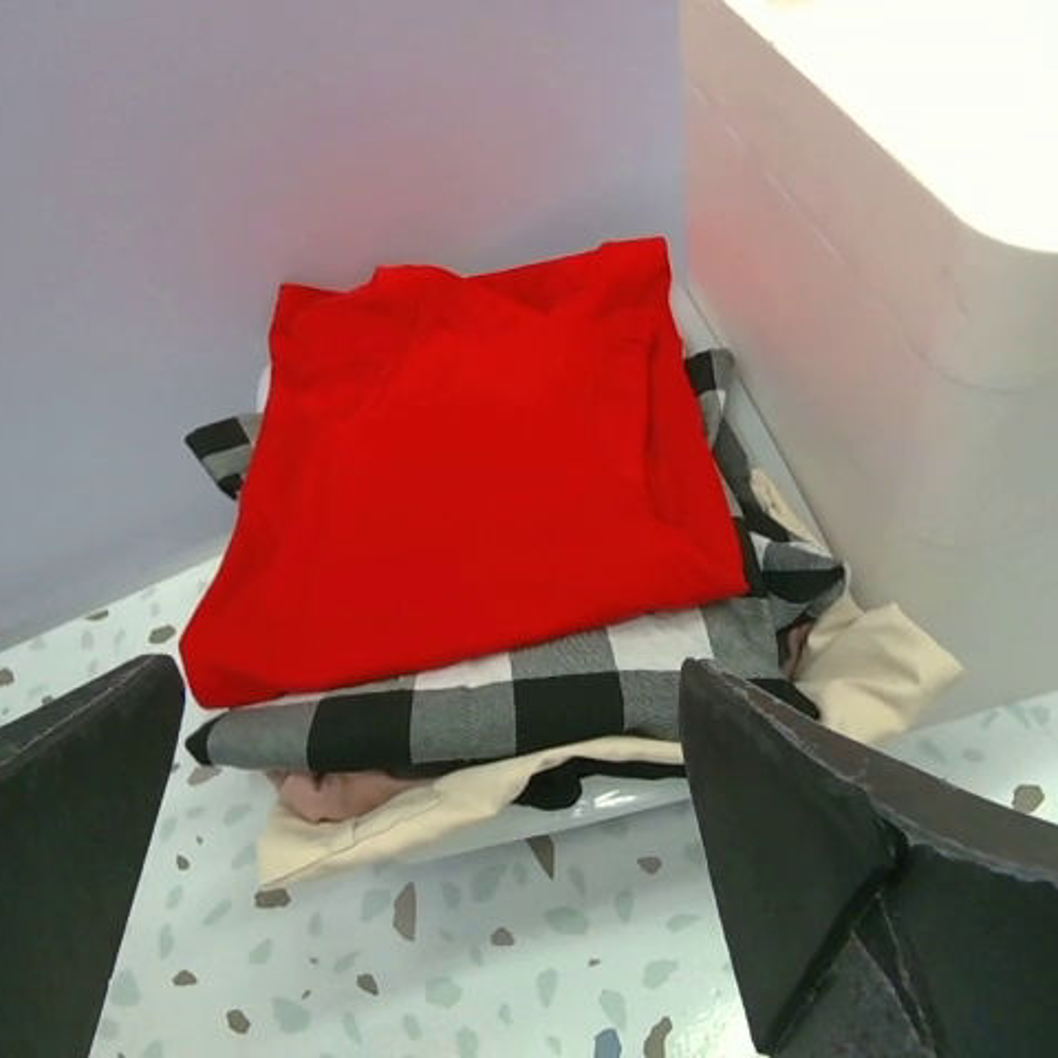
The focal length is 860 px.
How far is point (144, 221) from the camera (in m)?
0.475
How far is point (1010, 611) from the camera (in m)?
0.347
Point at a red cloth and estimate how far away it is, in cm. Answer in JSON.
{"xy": [483, 474], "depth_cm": 42.9}
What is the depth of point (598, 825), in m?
0.430
